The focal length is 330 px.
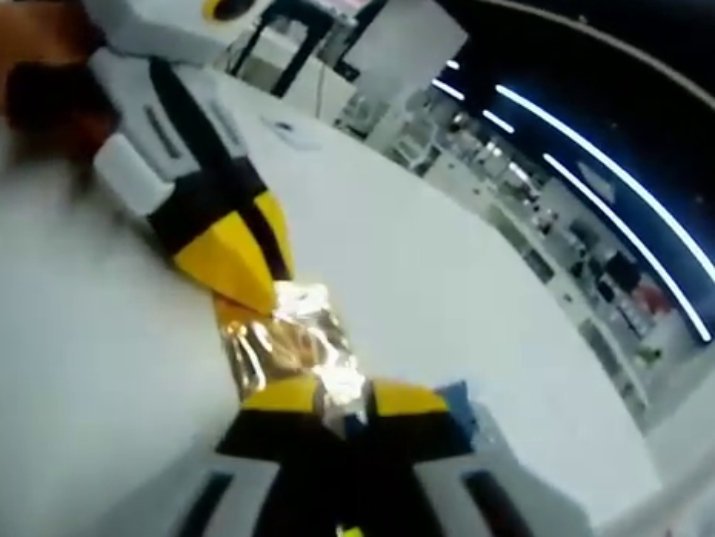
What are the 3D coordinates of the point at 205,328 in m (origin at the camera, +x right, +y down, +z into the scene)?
(-0.059, 0.025, 0.116)

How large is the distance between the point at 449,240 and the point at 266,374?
0.388 meters

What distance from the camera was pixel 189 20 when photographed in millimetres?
85

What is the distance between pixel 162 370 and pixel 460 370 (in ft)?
0.621

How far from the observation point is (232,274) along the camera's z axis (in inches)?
4.79

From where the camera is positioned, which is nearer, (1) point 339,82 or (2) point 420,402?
(2) point 420,402

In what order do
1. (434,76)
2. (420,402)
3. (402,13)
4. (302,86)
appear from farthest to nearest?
(434,76) → (402,13) → (302,86) → (420,402)

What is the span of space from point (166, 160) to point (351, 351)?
12.1 cm

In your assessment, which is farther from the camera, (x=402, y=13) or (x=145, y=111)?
(x=402, y=13)

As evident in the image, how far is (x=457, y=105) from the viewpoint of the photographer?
4901mm

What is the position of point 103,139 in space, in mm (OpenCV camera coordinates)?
(-94, -45, 84)

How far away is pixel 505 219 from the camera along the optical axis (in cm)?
264.1

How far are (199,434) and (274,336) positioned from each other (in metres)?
0.057

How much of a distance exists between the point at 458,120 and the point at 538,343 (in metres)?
5.530

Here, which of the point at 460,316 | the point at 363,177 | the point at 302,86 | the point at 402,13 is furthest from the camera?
the point at 402,13

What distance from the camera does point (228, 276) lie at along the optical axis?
12.1 cm

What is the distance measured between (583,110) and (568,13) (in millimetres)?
1825

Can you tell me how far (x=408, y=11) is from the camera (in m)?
3.565

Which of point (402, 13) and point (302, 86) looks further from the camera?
point (402, 13)

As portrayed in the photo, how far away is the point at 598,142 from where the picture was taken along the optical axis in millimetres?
3494

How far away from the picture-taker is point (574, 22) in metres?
1.802

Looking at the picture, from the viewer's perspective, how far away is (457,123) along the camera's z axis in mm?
5026

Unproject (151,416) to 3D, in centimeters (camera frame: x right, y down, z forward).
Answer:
(-6.3, 4.8, 7.8)
